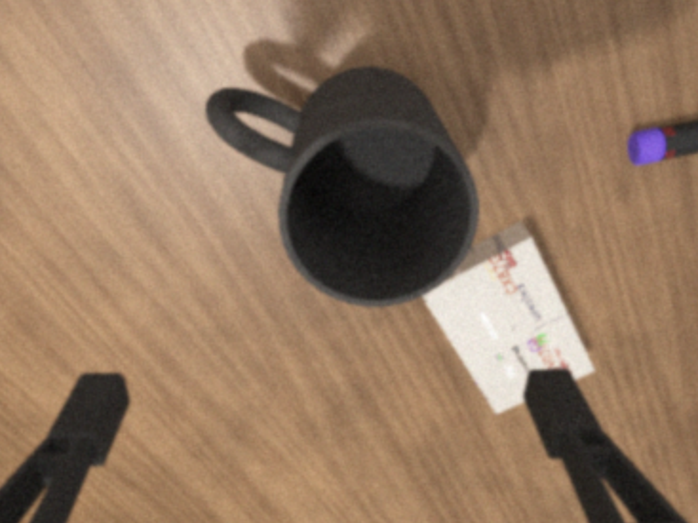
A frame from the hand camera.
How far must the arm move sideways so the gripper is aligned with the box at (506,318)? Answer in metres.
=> For the fingers to line up with the box, the hand should shift 0.097 meters to the right.
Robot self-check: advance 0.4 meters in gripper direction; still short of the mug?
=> no
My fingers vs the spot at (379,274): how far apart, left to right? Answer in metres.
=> Compared with the fingertips, the spot at (379,274) sits off to the side by 0.021 meters to the right.
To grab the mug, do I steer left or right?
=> For alignment with the mug, the direction of travel is right.
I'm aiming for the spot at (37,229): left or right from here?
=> The spot at (37,229) is positioned to the gripper's left.
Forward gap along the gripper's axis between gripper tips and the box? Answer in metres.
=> The approach depth from the fingertips to the box is about 0.169 meters.
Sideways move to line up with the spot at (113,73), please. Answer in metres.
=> The arm's lateral step to align the jaws with the spot at (113,73) is 0.098 meters to the left.
